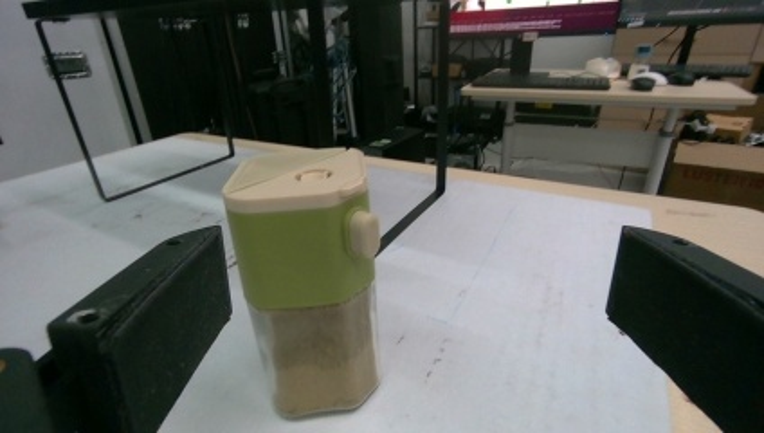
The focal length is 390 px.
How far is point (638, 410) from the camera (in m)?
0.20
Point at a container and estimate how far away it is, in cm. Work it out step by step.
Location: (303, 222)
Endpoints: (246, 295), (373, 268)
Apparent span = √((373 - 246)² + (295 - 268)²) = 130 px
Physical span ≈ 5.6 cm
Distance = focal length × physical span / apparent span = 390 × 5.6 / 130 = 16.8 cm
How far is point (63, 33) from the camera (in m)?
1.65
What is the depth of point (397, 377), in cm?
22.3
